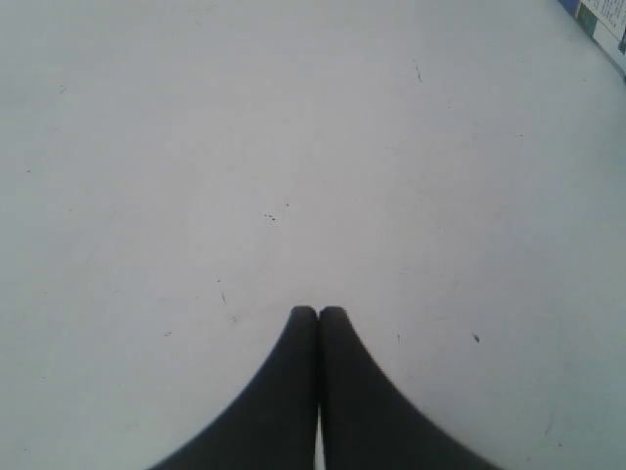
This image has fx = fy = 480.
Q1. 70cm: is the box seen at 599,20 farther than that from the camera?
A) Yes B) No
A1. B) No

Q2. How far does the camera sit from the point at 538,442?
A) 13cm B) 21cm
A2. B) 21cm

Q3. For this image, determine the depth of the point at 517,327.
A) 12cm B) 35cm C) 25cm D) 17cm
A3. C) 25cm

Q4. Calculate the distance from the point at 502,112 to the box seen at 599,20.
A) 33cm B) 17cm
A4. B) 17cm

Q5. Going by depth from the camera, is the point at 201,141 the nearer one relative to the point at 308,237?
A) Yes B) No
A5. B) No

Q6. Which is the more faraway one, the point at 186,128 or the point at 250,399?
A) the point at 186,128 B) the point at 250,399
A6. A) the point at 186,128

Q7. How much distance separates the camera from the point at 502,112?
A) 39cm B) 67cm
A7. A) 39cm

